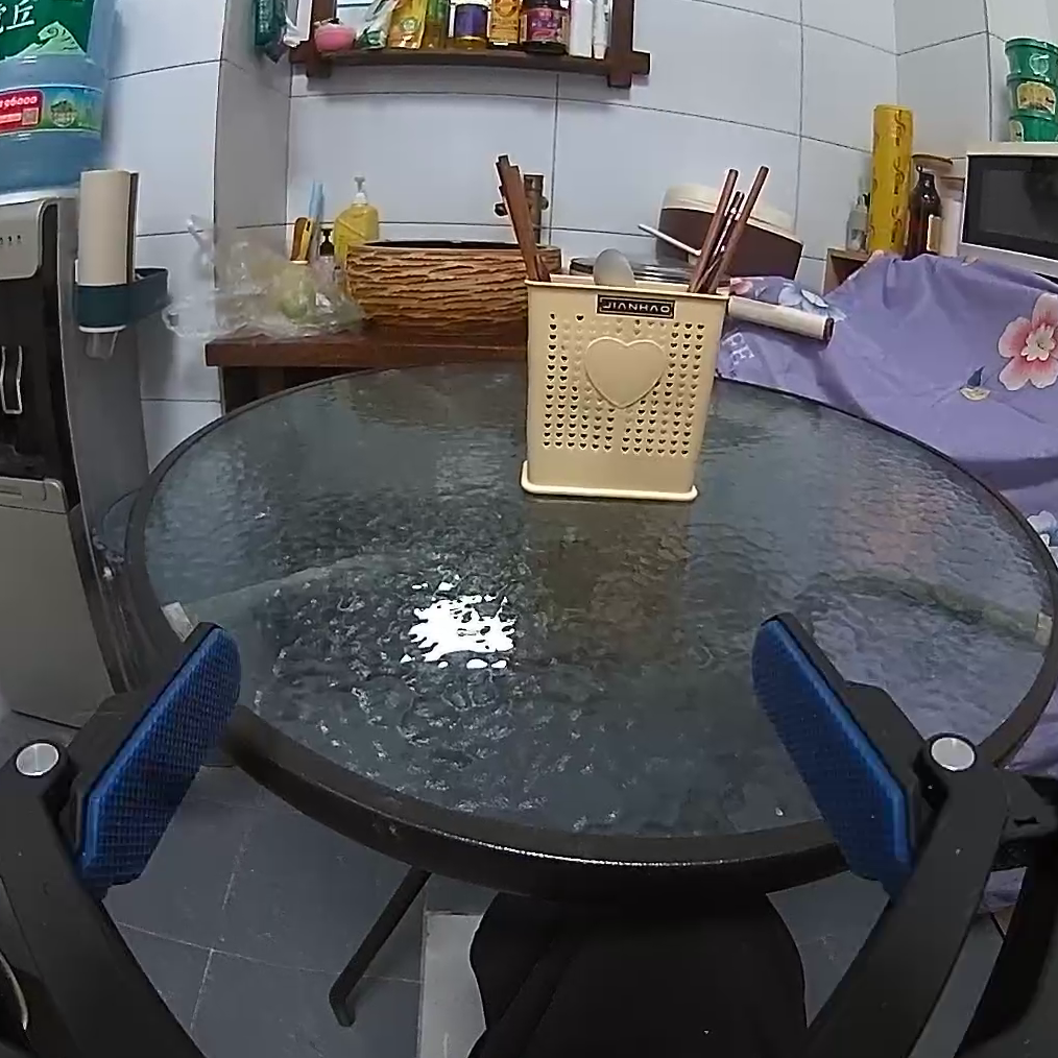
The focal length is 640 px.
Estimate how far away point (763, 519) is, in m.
0.45
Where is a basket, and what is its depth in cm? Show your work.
Position in the image: (618, 361)
Opposite edges: (528, 384), (711, 393)
Size in pixels = sqrt((711 - 528)^2 + (393 - 384)^2) = 183 px
Physical size ≈ 13.2 cm
Depth = focal length * physical size / size in pixels = 640 * 13.2 / 183 = 46.2 cm
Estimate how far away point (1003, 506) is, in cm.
46.2
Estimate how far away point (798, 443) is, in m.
0.61
